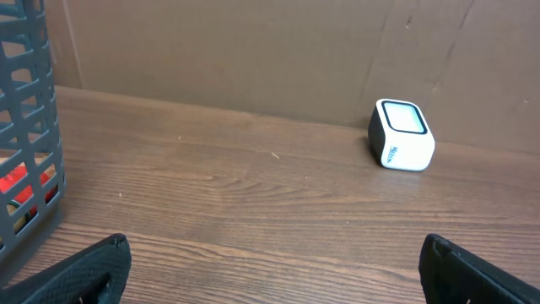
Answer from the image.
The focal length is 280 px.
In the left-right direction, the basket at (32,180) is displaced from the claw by 7.6 in to the left.
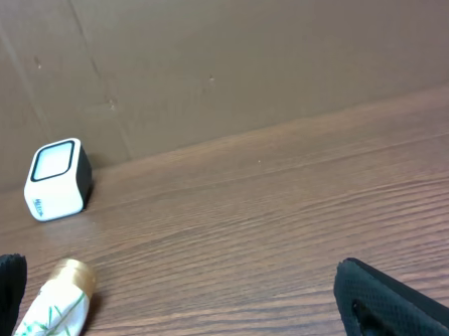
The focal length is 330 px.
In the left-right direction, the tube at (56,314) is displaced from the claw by 4.3 in to the left.
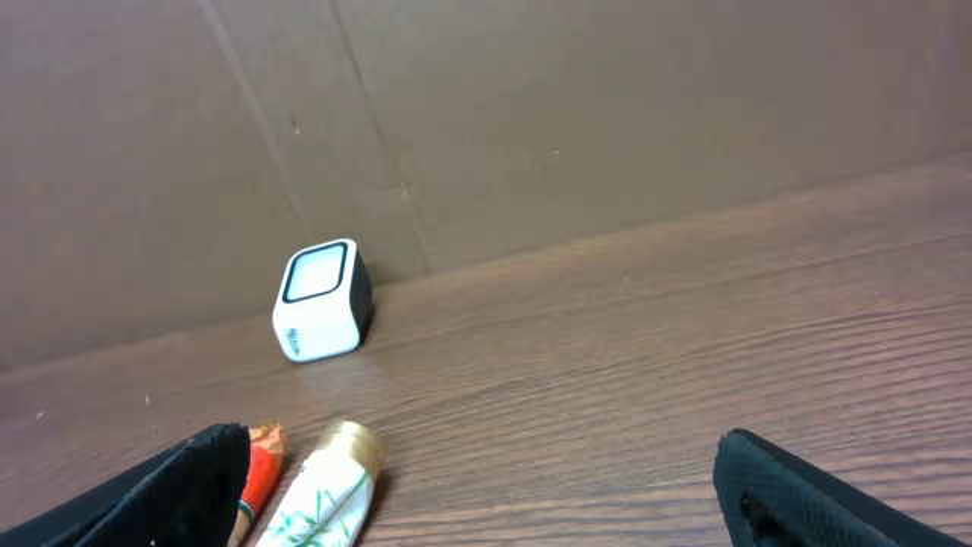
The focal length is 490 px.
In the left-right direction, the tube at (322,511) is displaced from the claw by 3.7 in to the left.
